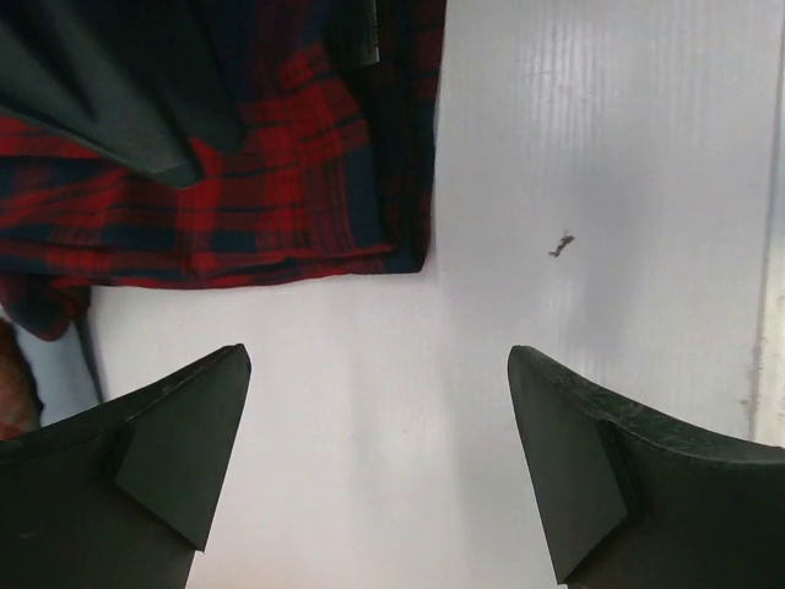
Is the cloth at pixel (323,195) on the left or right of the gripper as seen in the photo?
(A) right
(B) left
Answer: B
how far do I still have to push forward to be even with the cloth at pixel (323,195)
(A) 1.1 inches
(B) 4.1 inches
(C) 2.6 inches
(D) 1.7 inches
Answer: B
